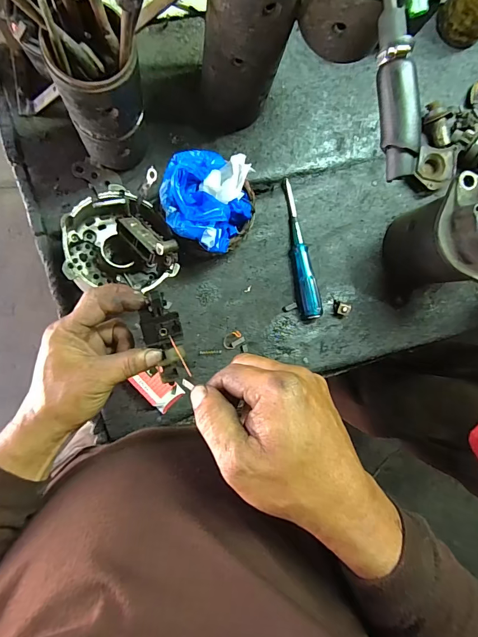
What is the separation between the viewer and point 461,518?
1.472 m

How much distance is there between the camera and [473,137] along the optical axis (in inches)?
20.87

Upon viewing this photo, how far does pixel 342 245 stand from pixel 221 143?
0.225 metres

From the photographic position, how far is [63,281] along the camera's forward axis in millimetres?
471

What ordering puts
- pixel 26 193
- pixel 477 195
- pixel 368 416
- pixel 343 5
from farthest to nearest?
1. pixel 368 416
2. pixel 26 193
3. pixel 477 195
4. pixel 343 5

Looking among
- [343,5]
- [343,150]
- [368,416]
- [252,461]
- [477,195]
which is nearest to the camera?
[252,461]

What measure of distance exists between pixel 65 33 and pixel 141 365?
29.4 cm

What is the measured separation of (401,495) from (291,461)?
1387 mm

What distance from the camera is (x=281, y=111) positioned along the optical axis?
0.522m

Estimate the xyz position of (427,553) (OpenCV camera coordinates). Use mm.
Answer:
(124, 154, 242)

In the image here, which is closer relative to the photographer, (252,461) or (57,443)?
(252,461)

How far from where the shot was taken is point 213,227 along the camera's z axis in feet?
1.416

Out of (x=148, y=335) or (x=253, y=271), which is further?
(x=253, y=271)

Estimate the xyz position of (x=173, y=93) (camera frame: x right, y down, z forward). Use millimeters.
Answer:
(-90, -307, 503)

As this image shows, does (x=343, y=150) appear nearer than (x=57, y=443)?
No

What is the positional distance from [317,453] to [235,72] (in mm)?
399

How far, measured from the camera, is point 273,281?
53.0cm

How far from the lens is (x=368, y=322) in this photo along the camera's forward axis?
548 mm

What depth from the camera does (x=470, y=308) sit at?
0.565 m

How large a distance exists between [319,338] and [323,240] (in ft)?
0.471

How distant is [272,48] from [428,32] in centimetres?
35.8

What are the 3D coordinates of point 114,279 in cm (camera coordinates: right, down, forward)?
(-15.4, -4.9, 45.5)

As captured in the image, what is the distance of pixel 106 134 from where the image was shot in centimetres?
39.4
